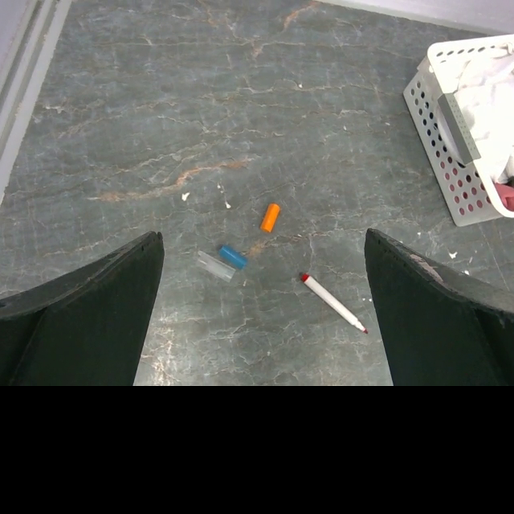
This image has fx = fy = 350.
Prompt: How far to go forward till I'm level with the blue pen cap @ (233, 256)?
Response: 9.7 centimeters

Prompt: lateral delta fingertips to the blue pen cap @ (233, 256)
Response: Left: 3.2 centimeters

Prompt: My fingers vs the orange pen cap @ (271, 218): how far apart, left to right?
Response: Right: 0.7 centimeters

